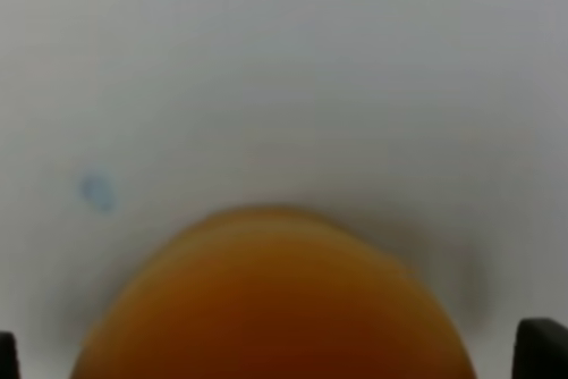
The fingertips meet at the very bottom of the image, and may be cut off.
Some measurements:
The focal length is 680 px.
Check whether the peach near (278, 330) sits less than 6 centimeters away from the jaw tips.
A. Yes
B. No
A.
